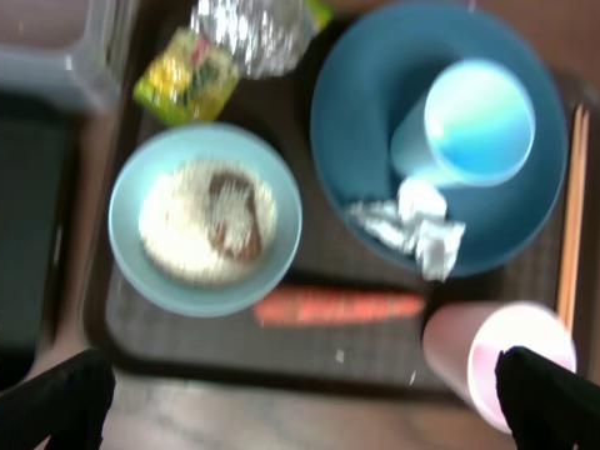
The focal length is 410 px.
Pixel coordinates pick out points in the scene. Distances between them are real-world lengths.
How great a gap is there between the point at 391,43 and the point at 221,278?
0.732 ft

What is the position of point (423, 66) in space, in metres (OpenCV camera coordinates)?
(0.103, -0.132, 0.336)

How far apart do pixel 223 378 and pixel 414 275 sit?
169mm

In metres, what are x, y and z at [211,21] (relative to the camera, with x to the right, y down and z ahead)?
(-0.064, -0.148, 0.295)

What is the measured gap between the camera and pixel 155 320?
0.967 ft

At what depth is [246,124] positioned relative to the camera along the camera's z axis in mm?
316

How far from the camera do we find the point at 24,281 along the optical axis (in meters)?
0.28

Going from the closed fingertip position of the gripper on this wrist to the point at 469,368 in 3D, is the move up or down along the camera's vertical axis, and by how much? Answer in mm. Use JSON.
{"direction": "down", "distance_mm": 54}

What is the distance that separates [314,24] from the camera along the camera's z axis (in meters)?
0.27

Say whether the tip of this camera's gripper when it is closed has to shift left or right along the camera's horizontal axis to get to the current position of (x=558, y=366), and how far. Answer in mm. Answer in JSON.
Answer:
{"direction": "right", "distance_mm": 50}

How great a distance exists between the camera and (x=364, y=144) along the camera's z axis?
32.6 centimetres

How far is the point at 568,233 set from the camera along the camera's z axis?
352 millimetres

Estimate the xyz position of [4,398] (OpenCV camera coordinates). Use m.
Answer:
(-0.051, 0.030, 0.070)

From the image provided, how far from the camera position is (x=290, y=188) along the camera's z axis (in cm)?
27.3

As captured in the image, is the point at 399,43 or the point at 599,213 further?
the point at 599,213

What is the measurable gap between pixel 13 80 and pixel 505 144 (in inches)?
12.26

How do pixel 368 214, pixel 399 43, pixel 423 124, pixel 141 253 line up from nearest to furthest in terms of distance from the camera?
pixel 423 124 → pixel 141 253 → pixel 368 214 → pixel 399 43

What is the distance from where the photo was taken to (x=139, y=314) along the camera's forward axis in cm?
29.3

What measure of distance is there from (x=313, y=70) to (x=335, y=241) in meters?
0.14

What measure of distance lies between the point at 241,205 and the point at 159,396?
0.15 meters

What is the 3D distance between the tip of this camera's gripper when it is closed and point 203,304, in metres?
0.18

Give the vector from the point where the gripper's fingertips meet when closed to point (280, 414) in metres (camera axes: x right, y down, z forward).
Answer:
(-0.015, 0.110, 0.212)

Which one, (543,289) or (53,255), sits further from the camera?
(543,289)

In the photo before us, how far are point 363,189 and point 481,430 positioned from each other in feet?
0.74

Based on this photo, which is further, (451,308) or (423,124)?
(451,308)

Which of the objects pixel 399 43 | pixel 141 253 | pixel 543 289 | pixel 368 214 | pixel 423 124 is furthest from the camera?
pixel 543 289

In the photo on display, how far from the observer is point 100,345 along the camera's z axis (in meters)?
0.28
